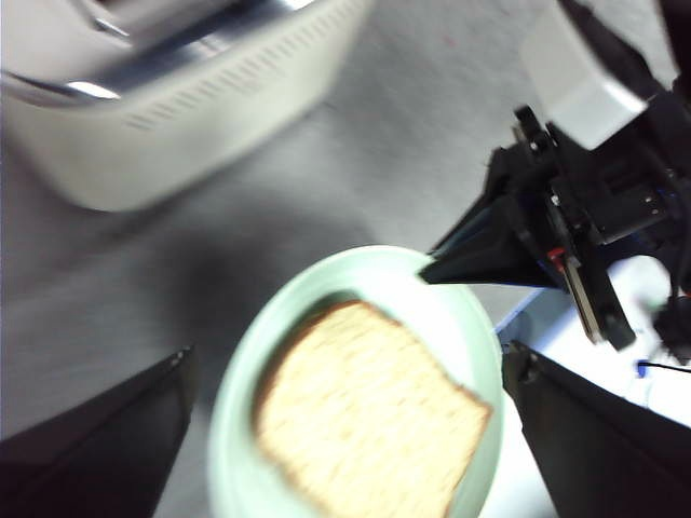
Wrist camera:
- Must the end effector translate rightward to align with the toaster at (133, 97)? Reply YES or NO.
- NO
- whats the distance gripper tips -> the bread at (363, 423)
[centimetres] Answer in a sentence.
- Distance from the claw tips to the bread at (363, 423) is estimated at 14.7 centimetres.
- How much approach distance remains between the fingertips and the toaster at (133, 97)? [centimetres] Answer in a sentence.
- The forward distance from the fingertips along the tool axis to the toaster at (133, 97) is 12.7 centimetres.
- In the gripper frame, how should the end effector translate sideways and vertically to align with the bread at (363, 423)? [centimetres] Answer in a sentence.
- Move the gripper 0.4 centimetres to the right and 10.1 centimetres down.
